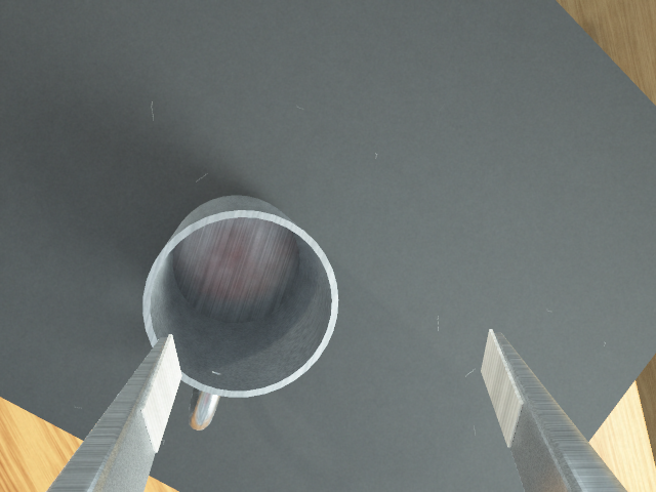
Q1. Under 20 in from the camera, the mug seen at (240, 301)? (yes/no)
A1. yes

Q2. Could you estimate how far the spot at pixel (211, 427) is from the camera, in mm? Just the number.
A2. 333

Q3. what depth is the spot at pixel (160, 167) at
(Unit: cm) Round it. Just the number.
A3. 30

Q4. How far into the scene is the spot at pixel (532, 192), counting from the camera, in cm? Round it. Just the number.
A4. 35

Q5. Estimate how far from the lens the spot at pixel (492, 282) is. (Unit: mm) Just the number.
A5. 357

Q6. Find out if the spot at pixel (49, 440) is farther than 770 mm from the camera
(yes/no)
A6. no

